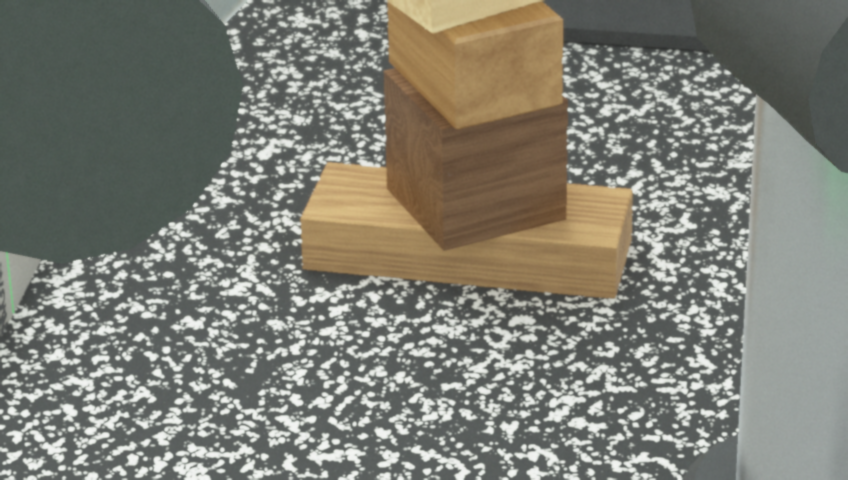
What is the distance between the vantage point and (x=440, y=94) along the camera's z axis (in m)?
0.946

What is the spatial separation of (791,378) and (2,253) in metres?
0.310

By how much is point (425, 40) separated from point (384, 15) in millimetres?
231

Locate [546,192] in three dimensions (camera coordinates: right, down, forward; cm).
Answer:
(4.3, -1.7, 97.6)

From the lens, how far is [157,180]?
0.517 metres

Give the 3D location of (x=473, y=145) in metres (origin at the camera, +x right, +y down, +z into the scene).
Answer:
(0.017, -0.032, 0.952)

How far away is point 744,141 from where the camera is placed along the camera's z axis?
1077 millimetres

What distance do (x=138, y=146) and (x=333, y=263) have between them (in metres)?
0.486

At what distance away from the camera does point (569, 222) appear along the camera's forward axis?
38.73 inches

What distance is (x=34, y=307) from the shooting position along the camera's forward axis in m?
0.982

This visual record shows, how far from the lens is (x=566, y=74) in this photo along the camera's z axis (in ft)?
3.700

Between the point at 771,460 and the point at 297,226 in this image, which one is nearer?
the point at 771,460

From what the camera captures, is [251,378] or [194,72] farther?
[251,378]

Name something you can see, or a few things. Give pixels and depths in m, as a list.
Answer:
- block [483,63]: 0.933 m

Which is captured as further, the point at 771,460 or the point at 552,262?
the point at 552,262

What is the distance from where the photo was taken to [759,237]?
76.8 centimetres

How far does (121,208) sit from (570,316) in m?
0.469

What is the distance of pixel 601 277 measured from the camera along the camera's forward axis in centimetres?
97.7
